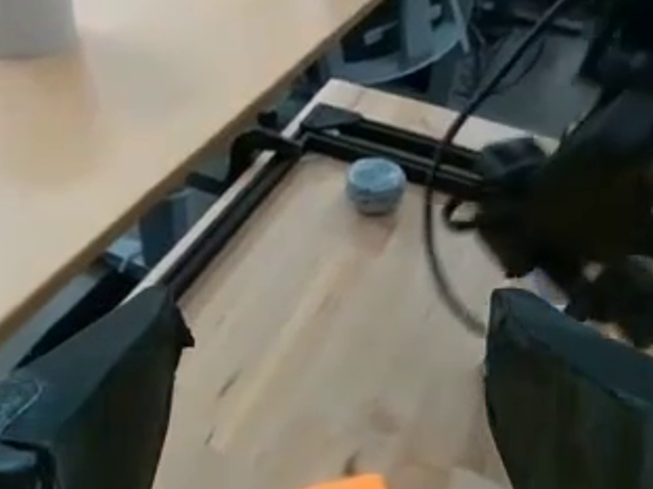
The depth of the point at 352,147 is 805 millimeters.
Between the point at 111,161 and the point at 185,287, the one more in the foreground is the point at 185,287.
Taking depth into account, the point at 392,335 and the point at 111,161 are 418 millimeters apart.
